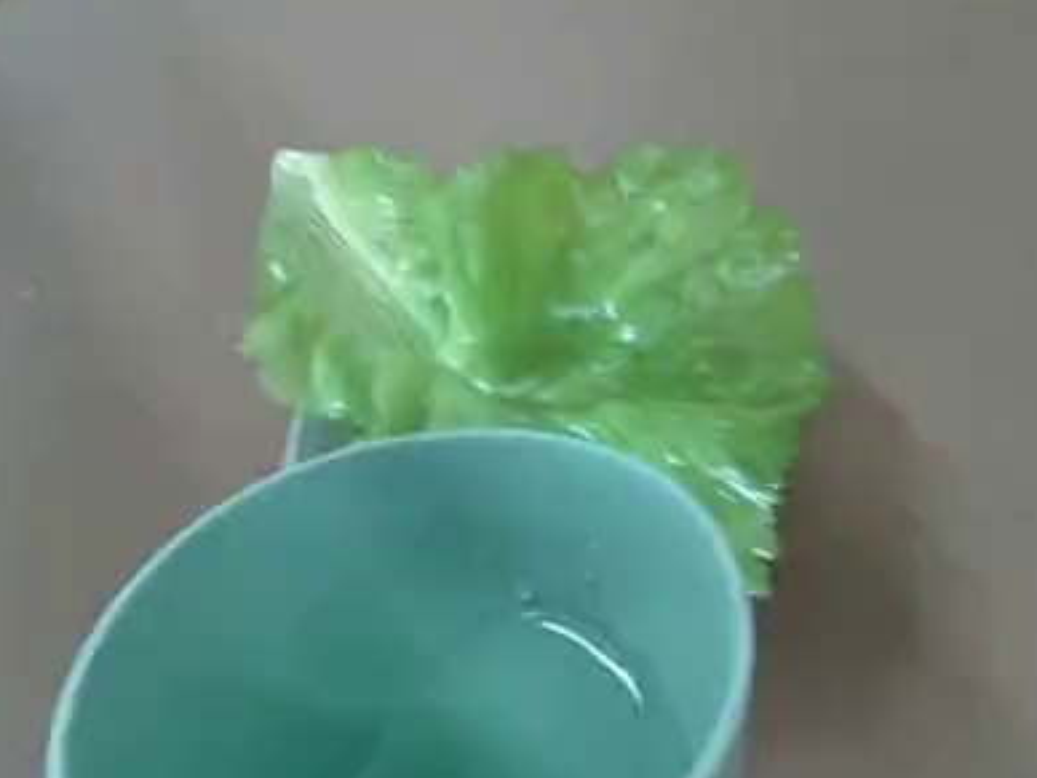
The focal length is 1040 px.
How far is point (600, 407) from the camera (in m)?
0.227
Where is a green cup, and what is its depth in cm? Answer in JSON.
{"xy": [404, 744], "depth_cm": 15.3}
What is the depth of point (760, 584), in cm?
21.0
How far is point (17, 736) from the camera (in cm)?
34.3
